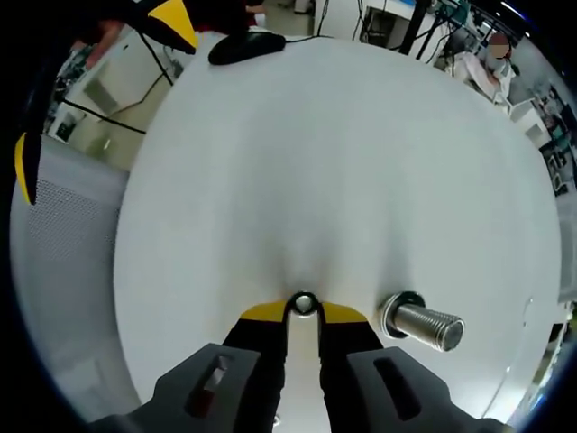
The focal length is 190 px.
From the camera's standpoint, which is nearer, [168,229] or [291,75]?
[168,229]

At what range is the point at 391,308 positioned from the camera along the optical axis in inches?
4.16

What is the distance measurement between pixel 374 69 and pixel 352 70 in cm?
3.9

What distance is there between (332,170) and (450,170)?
0.439 ft

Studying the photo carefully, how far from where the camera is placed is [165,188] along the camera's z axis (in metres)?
0.142

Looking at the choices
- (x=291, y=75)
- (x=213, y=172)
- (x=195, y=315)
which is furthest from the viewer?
(x=291, y=75)

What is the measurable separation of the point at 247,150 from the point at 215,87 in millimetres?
116

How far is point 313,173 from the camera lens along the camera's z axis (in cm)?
14.3

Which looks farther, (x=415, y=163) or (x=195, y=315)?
(x=415, y=163)

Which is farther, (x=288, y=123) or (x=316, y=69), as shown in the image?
(x=316, y=69)

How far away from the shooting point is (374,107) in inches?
6.34

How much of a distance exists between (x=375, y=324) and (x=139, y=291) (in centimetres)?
20.0

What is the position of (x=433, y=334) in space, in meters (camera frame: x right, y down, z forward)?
(0.066, 0.055, 0.061)

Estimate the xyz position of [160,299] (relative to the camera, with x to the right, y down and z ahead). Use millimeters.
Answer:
(-111, 66, 121)

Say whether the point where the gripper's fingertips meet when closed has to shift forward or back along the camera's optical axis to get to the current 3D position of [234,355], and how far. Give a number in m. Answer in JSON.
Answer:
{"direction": "back", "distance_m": 0.071}

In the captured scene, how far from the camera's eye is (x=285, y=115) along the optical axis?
0.157 meters

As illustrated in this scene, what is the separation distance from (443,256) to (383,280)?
2.54 inches

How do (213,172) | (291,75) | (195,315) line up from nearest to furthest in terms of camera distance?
(195,315) < (213,172) < (291,75)

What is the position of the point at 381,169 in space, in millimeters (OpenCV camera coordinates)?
(73, -43, 144)

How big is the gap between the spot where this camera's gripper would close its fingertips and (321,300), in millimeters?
16

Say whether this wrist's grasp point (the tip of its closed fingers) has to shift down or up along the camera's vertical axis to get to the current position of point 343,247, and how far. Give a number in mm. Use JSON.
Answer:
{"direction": "up", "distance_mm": 43}

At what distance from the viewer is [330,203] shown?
0.138m

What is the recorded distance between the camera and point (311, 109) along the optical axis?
0.521 feet

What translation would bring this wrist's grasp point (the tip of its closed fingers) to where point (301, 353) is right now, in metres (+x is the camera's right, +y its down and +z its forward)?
(0.001, 0.033, -0.012)

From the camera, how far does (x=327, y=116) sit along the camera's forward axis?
6.16 inches

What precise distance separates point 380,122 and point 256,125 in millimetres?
120

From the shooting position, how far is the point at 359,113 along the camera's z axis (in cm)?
15.8
